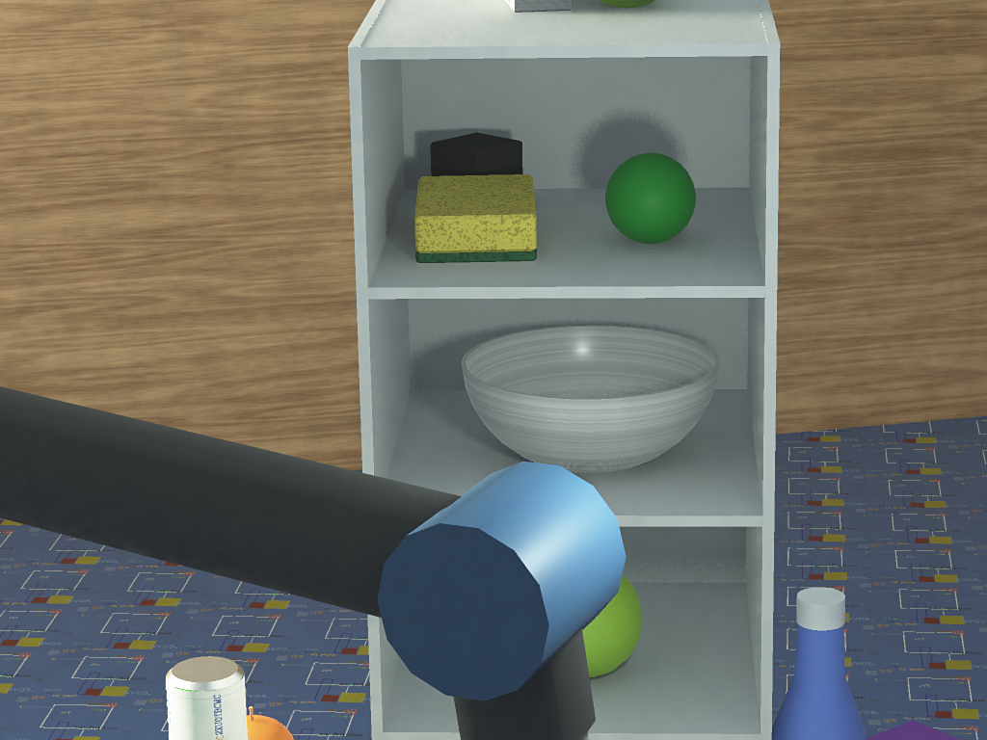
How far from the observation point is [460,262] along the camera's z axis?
1662mm

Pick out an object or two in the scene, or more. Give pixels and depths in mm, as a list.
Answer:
- sponge (475, 219): 1653 mm
- bowl (591, 374): 1810 mm

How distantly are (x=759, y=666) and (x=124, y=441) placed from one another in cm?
60.1

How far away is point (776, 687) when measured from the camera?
4.095 m

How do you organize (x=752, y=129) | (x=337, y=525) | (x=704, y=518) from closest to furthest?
(x=337, y=525) → (x=704, y=518) → (x=752, y=129)

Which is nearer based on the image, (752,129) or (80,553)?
(752,129)

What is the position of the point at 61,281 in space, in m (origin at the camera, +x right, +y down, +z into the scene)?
(-0.781, -0.159, 4.885)

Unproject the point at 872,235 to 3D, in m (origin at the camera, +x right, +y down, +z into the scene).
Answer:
(0.728, -0.258, 5.189)

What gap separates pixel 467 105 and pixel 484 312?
146 mm

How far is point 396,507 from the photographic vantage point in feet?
3.827

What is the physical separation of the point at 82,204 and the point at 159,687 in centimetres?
108.4

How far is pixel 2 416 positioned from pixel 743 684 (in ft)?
2.181

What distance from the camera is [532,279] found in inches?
63.74

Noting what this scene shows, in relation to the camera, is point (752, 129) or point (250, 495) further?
point (752, 129)

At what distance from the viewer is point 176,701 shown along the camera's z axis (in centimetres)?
182.3

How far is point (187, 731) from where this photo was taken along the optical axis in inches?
71.83

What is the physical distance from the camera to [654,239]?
168.3 cm

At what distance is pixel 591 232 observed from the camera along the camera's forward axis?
172.8 centimetres
